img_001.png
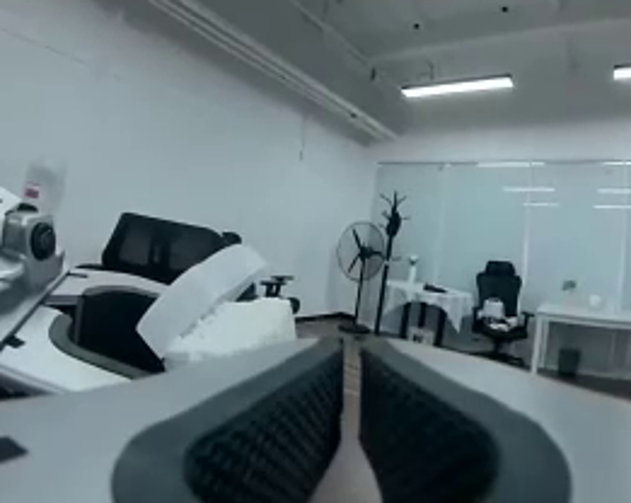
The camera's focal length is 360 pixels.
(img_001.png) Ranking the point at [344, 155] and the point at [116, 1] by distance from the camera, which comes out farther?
The point at [344, 155].
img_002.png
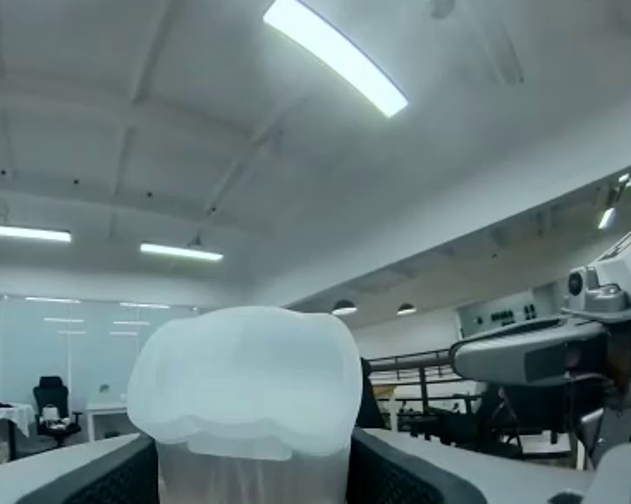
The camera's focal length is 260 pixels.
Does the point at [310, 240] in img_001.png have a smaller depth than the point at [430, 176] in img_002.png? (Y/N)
N.
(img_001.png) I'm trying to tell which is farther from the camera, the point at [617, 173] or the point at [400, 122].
The point at [400, 122].
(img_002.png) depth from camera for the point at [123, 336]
10.3 ft.
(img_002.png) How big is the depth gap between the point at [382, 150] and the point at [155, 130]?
3.5 ft.
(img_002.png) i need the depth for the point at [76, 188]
8.6 ft.
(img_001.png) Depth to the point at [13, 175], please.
7.3 ft.
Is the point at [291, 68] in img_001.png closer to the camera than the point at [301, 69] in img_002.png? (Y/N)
N.
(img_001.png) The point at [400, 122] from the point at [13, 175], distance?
15.2 ft.
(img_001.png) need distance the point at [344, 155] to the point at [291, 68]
6.0 ft.
